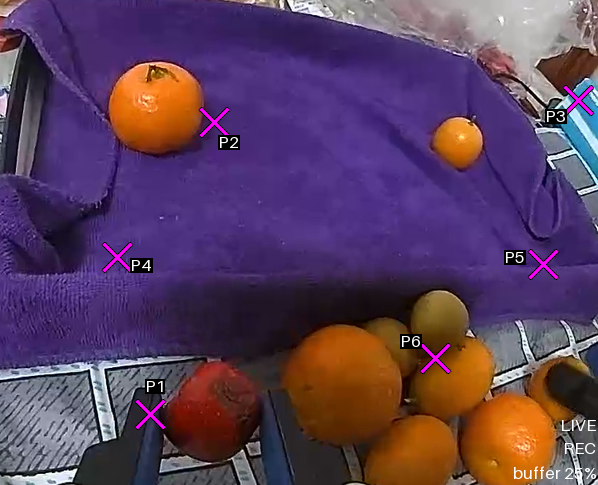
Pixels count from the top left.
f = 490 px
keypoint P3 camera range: 39.8 cm.
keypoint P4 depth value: 17.6 cm.
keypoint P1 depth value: 9.9 cm.
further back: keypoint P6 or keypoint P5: Keypoint P5.
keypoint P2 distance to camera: 24.6 cm.
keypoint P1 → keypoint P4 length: 9.1 cm.
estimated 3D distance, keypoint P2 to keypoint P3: 35.4 cm.
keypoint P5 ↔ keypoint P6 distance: 13.9 cm.
